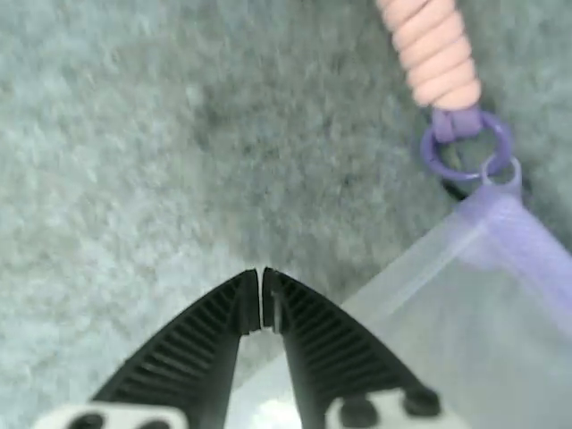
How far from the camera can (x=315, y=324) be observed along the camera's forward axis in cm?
10.1

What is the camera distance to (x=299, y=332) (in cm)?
9.9

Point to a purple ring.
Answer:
(465, 147)

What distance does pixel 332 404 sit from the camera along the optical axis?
75 mm

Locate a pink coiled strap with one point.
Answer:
(433,49)

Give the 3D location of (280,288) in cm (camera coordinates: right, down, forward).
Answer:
(0.1, 2.3, 12.0)

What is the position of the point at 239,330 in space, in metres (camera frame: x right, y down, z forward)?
(-0.011, 0.034, 0.115)

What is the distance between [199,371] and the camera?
0.085 meters

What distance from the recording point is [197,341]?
9.5cm

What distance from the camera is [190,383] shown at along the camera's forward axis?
0.082 metres

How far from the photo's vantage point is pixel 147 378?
0.083m

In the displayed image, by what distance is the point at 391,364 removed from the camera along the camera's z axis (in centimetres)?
8.5
